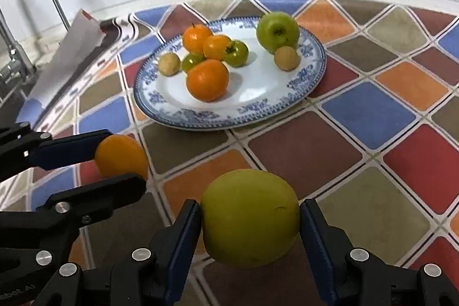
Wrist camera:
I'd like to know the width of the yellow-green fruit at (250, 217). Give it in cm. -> 4.3
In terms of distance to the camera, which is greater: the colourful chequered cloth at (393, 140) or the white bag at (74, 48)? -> white bag
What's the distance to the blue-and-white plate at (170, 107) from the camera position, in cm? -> 24.3
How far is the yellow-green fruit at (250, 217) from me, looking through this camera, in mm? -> 104
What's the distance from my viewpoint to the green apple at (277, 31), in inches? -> 10.4
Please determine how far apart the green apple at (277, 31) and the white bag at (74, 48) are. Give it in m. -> 0.358
